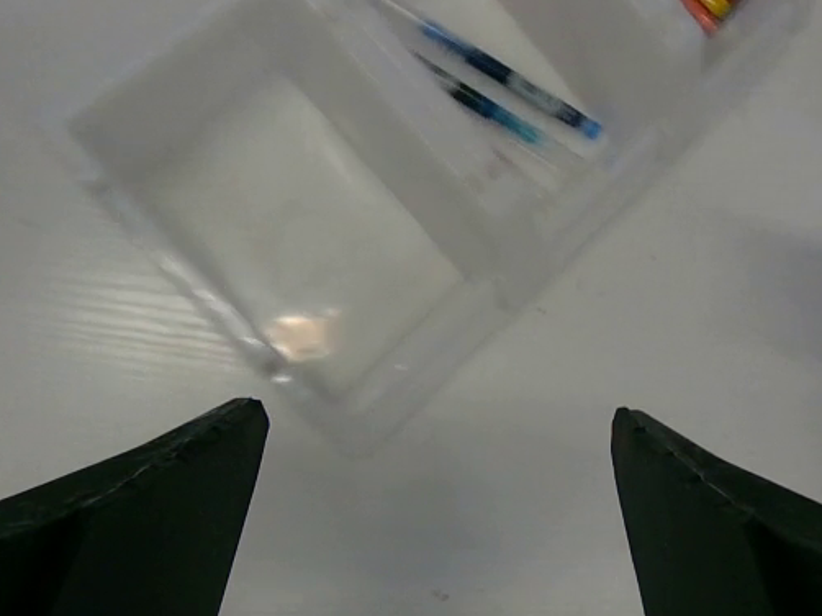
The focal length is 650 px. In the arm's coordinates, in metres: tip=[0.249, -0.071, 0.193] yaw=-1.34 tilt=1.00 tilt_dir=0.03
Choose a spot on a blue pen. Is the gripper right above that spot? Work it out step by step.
Blue pen: at (436, 33)
Where the gripper would land: (358, 410)
Offset right in the image ≈ 0.042 m
Offset up in the image ≈ 0.199 m
Image right, in the arm's axes = (cos(yaw), sin(yaw)) = (cos(-1.34), sin(-1.34)) = (0.229, -0.973)
Image up, in the arm's axes = (-sin(yaw), cos(yaw)) = (0.973, 0.229)
Move = offset right * image right + offset up * image up = 0.042 * (0.229, -0.973) + 0.199 * (0.973, 0.229) = (0.203, 0.005) m
Target = tip + move = (0.249, -0.071) + (0.203, 0.005) = (0.452, -0.066) m
Distance to move = sqrt(0.203^2 + 0.005^2) = 0.203 m
Lined up (within 0.02 m)? 0.203 >= 0.02, so no
